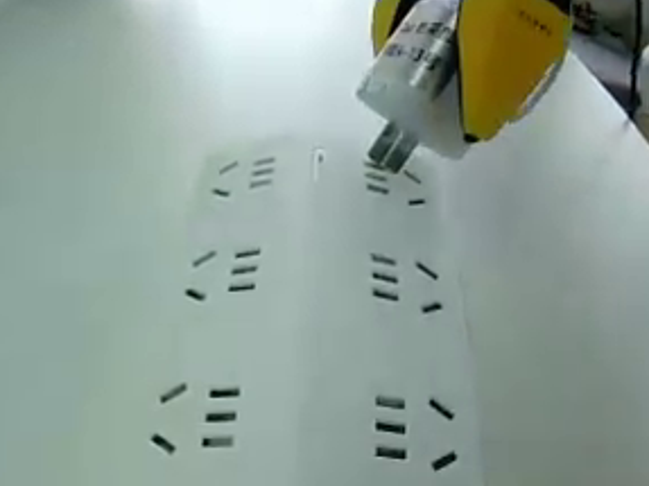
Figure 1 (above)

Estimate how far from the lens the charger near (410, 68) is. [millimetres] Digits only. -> 143
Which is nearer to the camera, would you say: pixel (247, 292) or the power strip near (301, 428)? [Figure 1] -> power strip near (301, 428)
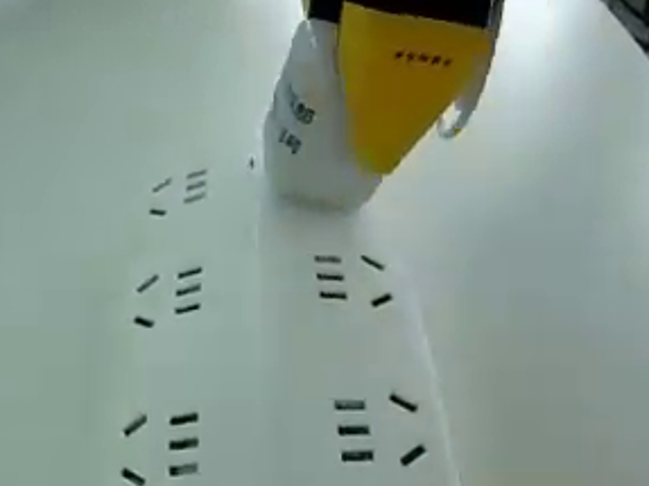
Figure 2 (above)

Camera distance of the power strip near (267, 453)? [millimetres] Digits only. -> 95
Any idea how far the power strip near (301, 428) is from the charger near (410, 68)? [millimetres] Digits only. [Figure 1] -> 110
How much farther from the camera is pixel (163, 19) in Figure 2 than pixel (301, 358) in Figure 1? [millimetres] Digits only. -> 249
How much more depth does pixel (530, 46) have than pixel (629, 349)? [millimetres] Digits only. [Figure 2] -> 181
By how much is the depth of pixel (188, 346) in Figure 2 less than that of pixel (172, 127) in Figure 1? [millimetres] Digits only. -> 127
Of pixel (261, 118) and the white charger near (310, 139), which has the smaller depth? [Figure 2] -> white charger near (310, 139)
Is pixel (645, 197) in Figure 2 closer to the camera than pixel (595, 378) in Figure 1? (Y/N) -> N
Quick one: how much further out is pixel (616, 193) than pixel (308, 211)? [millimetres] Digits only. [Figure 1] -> 78
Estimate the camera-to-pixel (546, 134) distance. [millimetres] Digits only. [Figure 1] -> 258
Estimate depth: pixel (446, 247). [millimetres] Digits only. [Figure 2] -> 182
